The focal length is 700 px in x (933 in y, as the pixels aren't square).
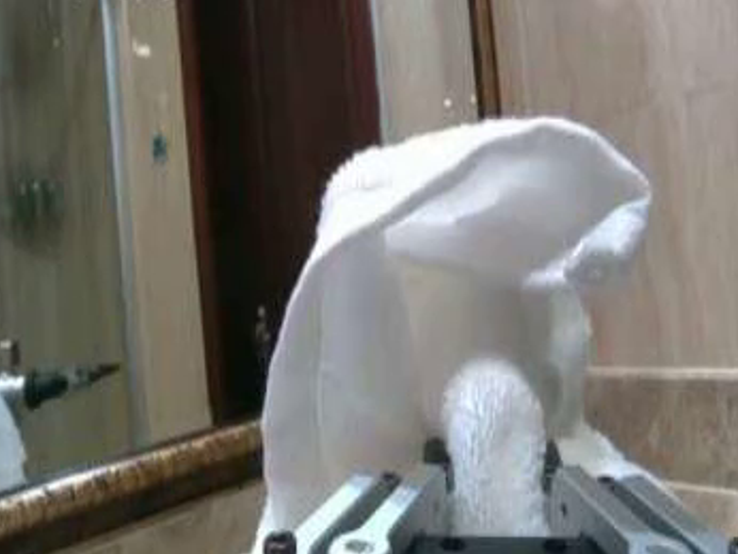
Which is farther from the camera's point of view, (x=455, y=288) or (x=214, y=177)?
(x=214, y=177)

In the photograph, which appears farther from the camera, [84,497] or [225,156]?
[225,156]

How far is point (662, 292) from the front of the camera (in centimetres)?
92.5

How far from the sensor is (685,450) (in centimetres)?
89.8

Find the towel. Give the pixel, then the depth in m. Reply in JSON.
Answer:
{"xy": [466, 241], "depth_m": 0.191}

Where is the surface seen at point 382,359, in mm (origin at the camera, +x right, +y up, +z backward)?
(4, -17, -194)

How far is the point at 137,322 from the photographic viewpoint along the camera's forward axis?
2.14 metres

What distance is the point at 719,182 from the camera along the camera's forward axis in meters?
0.86

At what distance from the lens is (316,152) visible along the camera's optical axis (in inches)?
63.57

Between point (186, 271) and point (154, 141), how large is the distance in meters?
0.32

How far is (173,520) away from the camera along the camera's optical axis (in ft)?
2.25

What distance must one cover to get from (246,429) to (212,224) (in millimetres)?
1203

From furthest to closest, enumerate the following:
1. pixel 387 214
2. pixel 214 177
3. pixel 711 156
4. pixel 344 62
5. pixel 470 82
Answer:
pixel 214 177, pixel 344 62, pixel 470 82, pixel 711 156, pixel 387 214

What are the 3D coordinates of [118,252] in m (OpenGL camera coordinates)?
(-0.699, 0.057, -2.073)

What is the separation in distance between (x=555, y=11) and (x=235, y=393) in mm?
1131

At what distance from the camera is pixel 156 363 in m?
2.06

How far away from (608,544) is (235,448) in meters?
0.61

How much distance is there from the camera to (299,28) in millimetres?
1653
